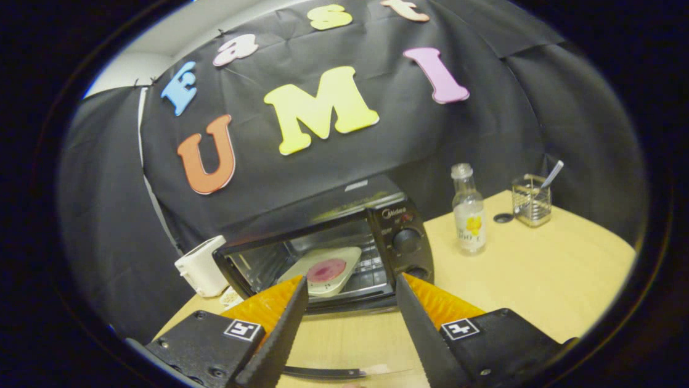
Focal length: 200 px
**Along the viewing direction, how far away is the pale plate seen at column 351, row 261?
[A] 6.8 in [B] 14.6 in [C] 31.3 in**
B

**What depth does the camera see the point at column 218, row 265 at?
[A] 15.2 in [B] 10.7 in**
B

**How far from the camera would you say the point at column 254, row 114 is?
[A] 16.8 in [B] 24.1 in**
B

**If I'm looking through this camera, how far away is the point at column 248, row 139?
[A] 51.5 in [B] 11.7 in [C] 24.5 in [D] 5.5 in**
C

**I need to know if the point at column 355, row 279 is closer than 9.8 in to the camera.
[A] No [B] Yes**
A

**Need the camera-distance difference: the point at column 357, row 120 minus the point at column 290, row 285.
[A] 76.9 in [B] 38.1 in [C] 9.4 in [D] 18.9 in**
D

